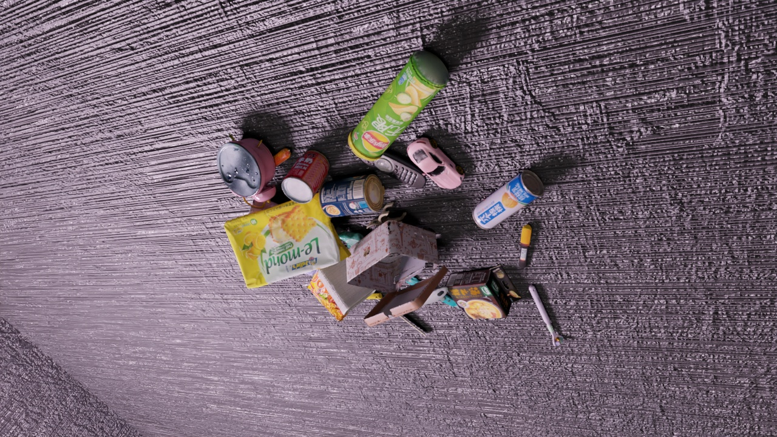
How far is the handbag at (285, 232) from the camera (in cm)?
126.5
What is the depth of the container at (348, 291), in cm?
126.6
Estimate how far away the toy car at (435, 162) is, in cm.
101.3
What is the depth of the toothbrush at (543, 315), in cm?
121.6
